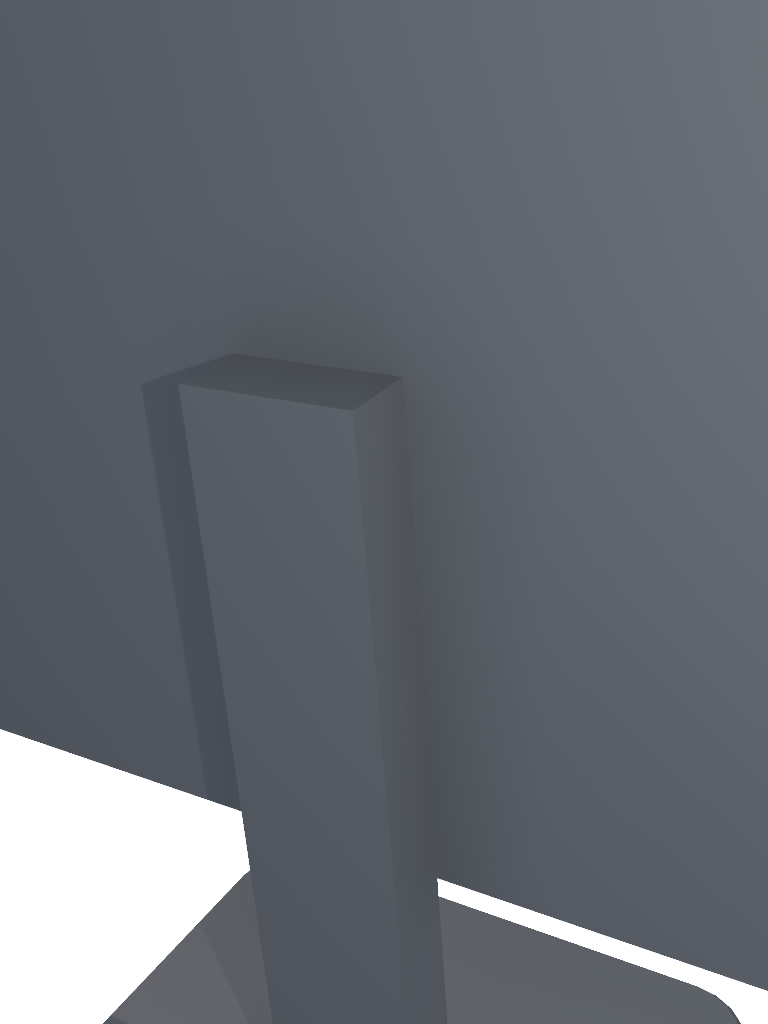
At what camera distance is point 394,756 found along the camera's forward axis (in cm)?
38.7

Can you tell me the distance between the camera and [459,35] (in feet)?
1.01

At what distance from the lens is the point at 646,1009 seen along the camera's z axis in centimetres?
50.3

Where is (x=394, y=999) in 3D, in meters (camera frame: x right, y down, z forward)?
(0.003, 0.153, 0.425)

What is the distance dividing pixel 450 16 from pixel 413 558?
0.472ft

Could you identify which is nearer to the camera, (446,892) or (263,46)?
(263,46)

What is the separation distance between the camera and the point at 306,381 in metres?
0.36

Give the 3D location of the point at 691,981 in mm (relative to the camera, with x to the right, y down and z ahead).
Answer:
(120, 183, 527)

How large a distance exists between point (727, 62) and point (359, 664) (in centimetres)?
18.0

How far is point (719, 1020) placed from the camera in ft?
1.63

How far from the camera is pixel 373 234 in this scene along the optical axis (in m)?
0.34

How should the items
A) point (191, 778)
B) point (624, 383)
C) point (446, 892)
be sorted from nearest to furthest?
point (624, 383) < point (191, 778) < point (446, 892)

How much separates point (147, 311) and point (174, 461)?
0.156 ft

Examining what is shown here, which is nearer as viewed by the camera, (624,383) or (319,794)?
(624,383)

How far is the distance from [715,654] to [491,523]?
0.220ft

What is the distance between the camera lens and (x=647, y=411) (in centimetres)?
32.3

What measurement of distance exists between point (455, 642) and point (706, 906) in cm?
10.1

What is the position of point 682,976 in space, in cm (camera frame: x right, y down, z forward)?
(11.7, 18.2, 53.0)

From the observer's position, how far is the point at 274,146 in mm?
346

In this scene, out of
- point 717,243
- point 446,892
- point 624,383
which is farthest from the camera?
point 446,892

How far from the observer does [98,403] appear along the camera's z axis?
419 mm

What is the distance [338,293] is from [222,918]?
0.31 meters

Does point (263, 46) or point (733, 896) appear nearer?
point (263, 46)
